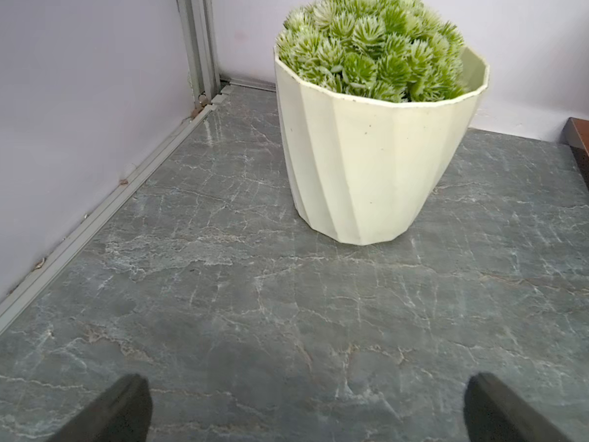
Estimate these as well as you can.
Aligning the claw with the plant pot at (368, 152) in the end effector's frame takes 38mm to the right and 28mm up.
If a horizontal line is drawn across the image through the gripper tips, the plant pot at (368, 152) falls above it.
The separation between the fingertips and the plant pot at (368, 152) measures 125mm.
